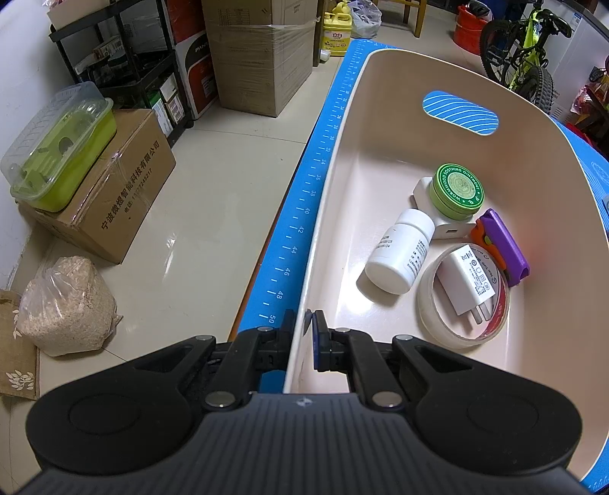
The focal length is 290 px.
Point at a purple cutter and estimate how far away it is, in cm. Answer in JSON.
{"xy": [504, 248], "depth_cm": 20.2}
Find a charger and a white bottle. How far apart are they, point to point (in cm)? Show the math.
Charger: at (466, 280), depth: about 18.8 cm
White bottle: at (400, 251), depth: about 19.1 cm
Gap across the image: about 5.9 cm
Depth gap = 19.1 - 18.8 = 0.3 cm
Straight-line distance = sqrt(gap across the image^2 + depth gap^2) = sqrt(5.9^2 + 0.3^2) = 5.9 cm
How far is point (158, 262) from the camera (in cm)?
69.3
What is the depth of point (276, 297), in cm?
21.8
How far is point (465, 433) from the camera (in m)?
0.04
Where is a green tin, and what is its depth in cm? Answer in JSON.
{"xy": [457, 190], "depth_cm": 20.4}
